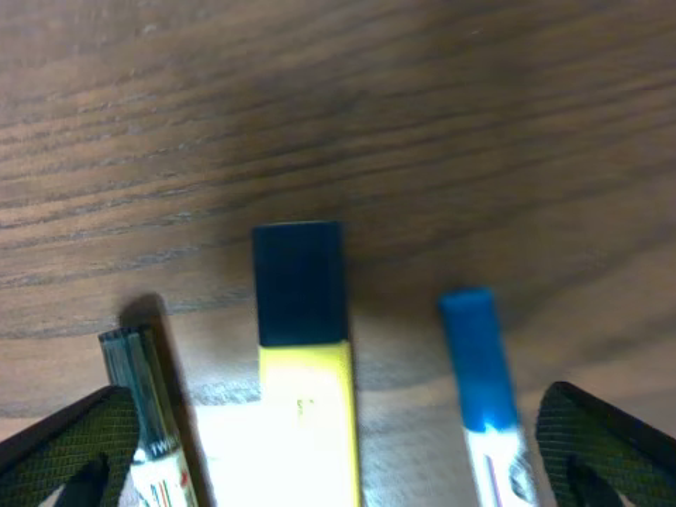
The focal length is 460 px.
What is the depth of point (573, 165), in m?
0.138
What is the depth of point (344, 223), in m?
0.140
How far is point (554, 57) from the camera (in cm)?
13.8
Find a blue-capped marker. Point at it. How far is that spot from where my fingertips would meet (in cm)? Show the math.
Where the fingertips would meet: pixel (331, 419), depth ~ 9.5 cm
Blue-capped marker: pixel (497, 448), depth ~ 12.4 cm
Forward = object depth - fingertip depth = 12.4 - 9.5 = 2.9 cm
Right of the fingertips ~ 4.6 cm
Down from the fingertips ~ 1.9 cm
Distance = sqrt(forward**2 + right**2 + down**2) = sqrt(2.9**2 + 4.6**2 + 1.9**2) = 5.8 cm
